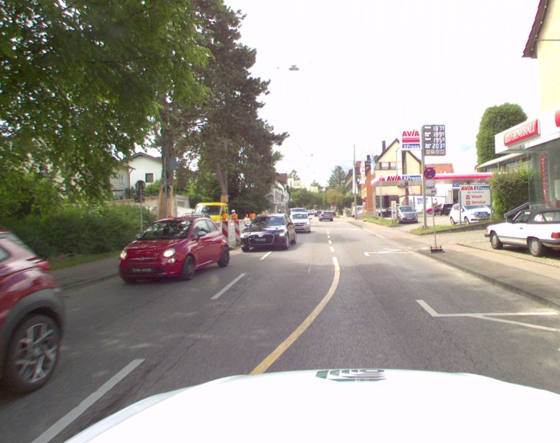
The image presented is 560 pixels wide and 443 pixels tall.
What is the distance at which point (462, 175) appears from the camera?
1677 inches

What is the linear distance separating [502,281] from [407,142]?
59.2 ft

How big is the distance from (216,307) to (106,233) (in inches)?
437

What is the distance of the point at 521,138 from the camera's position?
12.6m

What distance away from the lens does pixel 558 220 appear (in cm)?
1051

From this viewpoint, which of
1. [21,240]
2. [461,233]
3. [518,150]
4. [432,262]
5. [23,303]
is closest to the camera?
[23,303]

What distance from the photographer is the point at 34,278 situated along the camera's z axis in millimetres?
4192

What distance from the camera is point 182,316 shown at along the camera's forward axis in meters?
6.50

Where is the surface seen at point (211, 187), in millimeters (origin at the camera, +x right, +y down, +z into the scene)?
(-6992, -3685, 47491)

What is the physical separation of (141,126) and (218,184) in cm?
3893

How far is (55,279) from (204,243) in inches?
269

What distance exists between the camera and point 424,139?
24.4 metres

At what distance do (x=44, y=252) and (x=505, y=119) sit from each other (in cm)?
7499

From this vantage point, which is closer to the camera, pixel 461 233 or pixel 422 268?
pixel 422 268

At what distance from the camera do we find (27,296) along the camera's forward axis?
4.12 metres

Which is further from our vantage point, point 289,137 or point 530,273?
point 289,137

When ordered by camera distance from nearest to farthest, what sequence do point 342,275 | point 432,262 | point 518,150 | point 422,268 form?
point 342,275, point 422,268, point 432,262, point 518,150

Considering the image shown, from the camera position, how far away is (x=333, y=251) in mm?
15503

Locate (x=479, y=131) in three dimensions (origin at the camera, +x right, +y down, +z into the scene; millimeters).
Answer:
(35433, -15649, 69126)

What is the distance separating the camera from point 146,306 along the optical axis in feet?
24.5

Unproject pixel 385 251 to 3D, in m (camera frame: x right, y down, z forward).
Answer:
(4.04, 1.11, 15.35)

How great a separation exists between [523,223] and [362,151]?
167 ft
